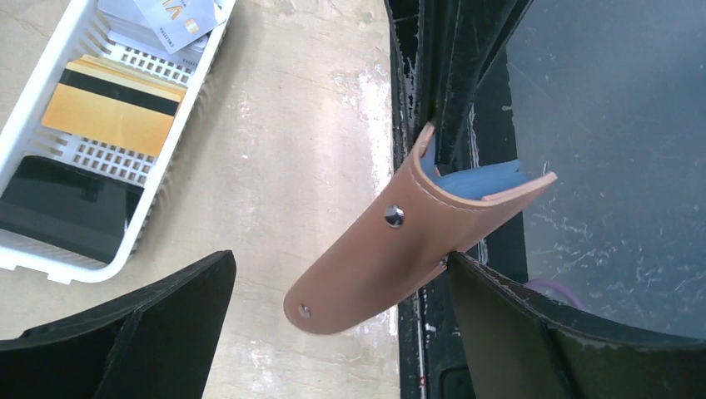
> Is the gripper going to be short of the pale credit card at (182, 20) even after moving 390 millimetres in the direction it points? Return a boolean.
false
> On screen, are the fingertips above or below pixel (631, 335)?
above
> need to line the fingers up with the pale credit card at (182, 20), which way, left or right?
left
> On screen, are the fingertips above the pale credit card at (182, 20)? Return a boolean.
false
